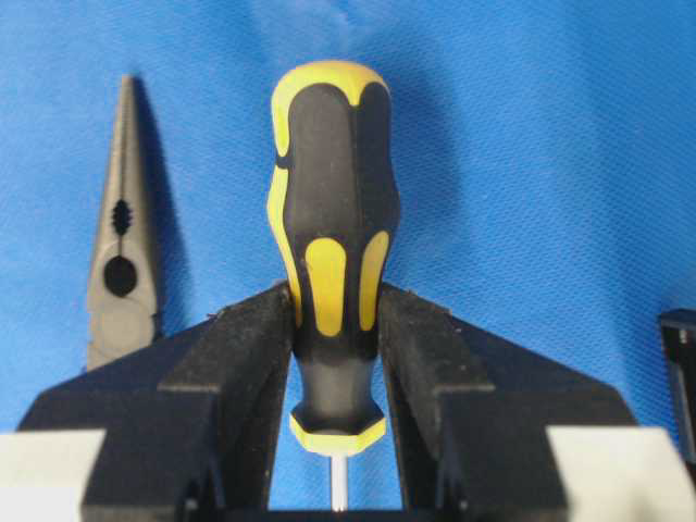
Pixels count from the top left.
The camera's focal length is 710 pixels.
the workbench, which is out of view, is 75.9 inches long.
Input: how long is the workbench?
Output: the workbench is 75.9 inches long.
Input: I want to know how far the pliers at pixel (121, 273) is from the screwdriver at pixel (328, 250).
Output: Approx. 6.4 cm
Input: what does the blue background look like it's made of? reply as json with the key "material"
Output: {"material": "fabric"}
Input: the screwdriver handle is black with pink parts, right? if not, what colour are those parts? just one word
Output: yellow
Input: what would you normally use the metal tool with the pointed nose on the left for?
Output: gripping and bending small things
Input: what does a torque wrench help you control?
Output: how tight a bolt gets
